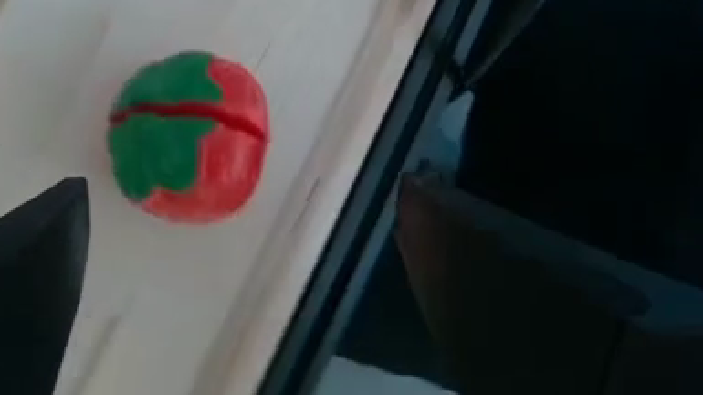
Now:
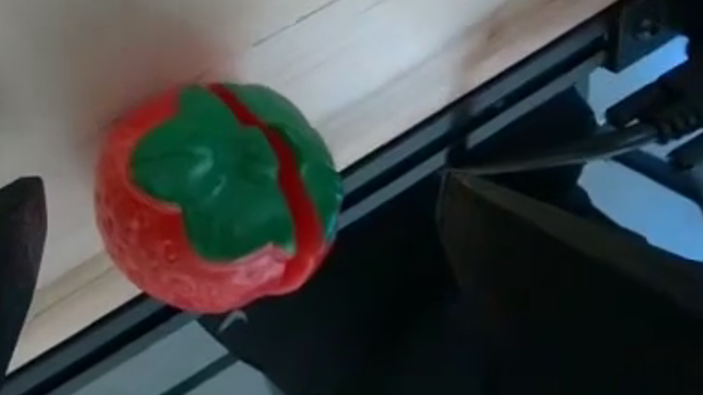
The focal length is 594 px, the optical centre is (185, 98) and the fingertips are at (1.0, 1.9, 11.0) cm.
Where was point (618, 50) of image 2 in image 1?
out of view
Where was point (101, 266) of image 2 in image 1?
[258, 281]
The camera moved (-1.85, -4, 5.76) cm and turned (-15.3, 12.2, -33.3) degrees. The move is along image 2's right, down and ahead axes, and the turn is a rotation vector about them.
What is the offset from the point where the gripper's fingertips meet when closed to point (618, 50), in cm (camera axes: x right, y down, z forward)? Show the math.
In image 1: out of view, so can't triangulate
Depth ≈ 16.5 cm
Right of the camera ≈ 12.2 cm
Down from the camera ≈ -1.3 cm
Offset = (right, down, depth) - fingertips = (12.2, -1.3, 16.5) - (1.0, 1.9, 11.0) = (11.2, -3.2, 5.5) cm
Between the fingers? no
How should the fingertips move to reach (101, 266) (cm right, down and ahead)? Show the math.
In image 1: (258, 281)
Lens distortion: small
With the camera's turn undone = (258, 281) rotated by (15.3, -12.2, 33.3) degrees = (72, 100)
Shift in y = 100 - 266 = -166 px
Pixels from centre = 100 - 98 = 2 px
Depth = (focal length · move down - pixels from centre · move ahead) / shift = (594 · (-4) - 2 · 5.76) / (-166) = (-2376 - 11.52) / (-166) = -2387.52 / (-166) = 14.4 cm
Right of the camera = (x - centre x) · depth / focal length = (101 - 185) · 14.4 / 594 = -2.0 cm
Down from the camera = (y - centre y) · depth / focal length = (266 - 98) · 14.4 / 594 = 4.1 cm
Offset = (right, down, depth) - fingertips = (-2.0, 4.1, 14.4) - (1.0, 1.9, 11.0) = (-3.0, 2.2, 3.4) cm
Between the fingers? no
